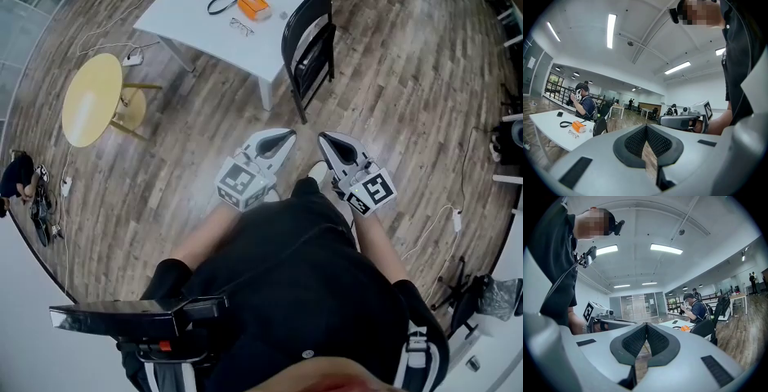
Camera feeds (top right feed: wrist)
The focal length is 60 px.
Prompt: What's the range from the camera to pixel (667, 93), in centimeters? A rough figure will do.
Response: Seen from the camera, pixel (667, 93) lies at a depth of 406 centimeters.

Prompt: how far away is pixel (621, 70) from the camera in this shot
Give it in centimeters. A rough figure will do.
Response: The range from the camera to pixel (621, 70) is 281 centimeters.

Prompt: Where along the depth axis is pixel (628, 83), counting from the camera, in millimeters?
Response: Pixel (628, 83) sits 2980 millimeters from the camera.

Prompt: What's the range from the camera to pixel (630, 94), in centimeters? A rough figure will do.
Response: Looking through the camera, pixel (630, 94) is about 645 centimeters away.

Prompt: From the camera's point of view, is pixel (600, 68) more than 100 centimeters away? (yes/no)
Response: Yes.

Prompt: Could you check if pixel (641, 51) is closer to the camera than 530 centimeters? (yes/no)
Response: Yes.

